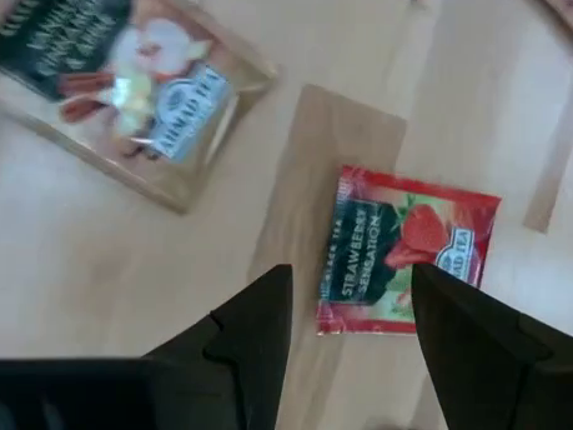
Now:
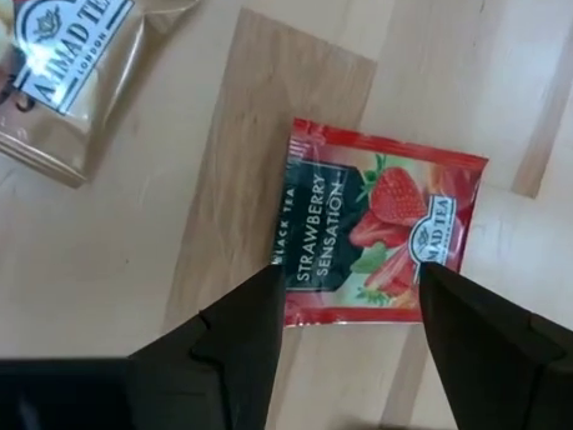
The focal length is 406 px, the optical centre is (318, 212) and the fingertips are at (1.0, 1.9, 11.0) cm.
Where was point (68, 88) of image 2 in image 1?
[181, 143]
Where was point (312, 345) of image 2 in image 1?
[353, 351]
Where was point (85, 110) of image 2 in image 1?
[191, 159]
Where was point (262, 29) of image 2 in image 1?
[320, 98]
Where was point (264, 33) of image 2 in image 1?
[320, 101]
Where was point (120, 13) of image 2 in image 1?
[220, 90]
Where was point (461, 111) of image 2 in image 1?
[477, 159]
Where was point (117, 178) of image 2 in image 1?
[210, 210]
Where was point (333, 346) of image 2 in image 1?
[371, 353]
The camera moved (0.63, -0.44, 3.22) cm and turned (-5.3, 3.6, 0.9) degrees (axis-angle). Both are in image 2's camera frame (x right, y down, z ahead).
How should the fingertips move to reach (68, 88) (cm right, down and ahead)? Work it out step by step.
Match in image 1: (181, 143)
Lens distortion: small
Without the rotation = (181, 143) rotated by (5.3, -3.6, -0.9) degrees = (147, 104)
Disparity in x = 147 - 68 = 79 px
Pixels from centre = 147 - 318 = -171 px
Depth = (focal length * move right - pixels from centre * move ahead) / disparity = (406 * 0.63 - (-171) * 3.22) / 79 = (255.78 - (-550.62)) / 79 = 806.4 / 79 = 10.2 cm
Right of the camera = (x - centre x) * depth / focal length = (68 - 318) * 10.2 / 406 = -6.3 cm
Down from the camera = (y - centre y) * depth / focal length = (88 - 212) * 10.2 / 406 = -3.1 cm
From the fingertips = (right, down, depth) - fingertips = (-6.3, -3.1, 10.2) - (1.0, 1.9, 11.0) = (-7.3, -5.0, -0.8) cm
Between the fingers? no
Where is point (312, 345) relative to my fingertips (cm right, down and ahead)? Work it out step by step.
Match in image 1: (353, 351)
Lens distortion: small
Without the rotation = (353, 351) rotated by (5.3, -3.6, -0.9) degrees = (329, 309)
Disparity in y = 309 - 345 = -36 px
Pixels from centre = 309 - 212 = 97 px
Depth = (focal length * move down - pixels from centre * move ahead) / disparity = (406 * (-0.44) - 97 * 3.22) / (-36) = (-178.64 - 312.34) / (-36) = -490.98 / (-36) = 13.6 cm
Right of the camera = (x - centre x) * depth / focal length = (312 - 318) * 13.6 / 406 = -0.2 cm
Down from the camera = (y - centre y) * depth / focal length = (345 - 212) * 13.6 / 406 = 4.5 cm
From the fingertips = (right, down, depth) - fingertips = (-0.2, 4.5, 13.6) - (1.0, 1.9, 11.0) = (-1.2, 2.6, 2.6) cm
Between the fingers? no
